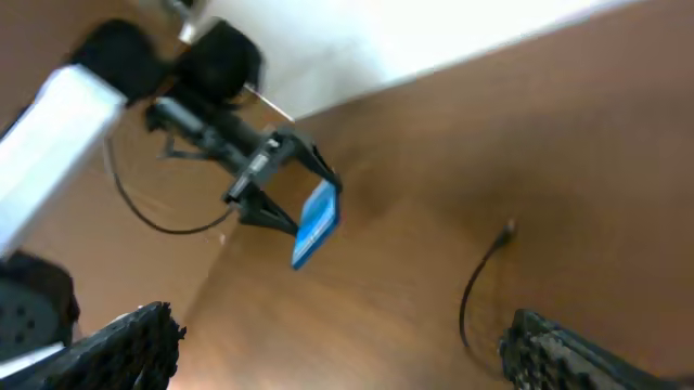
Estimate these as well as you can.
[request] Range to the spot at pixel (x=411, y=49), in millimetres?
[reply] roughly 618 millimetres
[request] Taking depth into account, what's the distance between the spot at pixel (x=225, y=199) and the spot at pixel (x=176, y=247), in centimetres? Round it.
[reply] roughly 63 centimetres
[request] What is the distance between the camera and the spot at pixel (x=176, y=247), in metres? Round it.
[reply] roughly 0.92 metres
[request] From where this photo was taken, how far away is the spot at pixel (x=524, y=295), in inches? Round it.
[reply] roughly 12 inches
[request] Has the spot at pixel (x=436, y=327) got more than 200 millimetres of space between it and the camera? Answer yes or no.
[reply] yes
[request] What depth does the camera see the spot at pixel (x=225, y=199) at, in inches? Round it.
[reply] roughly 15 inches
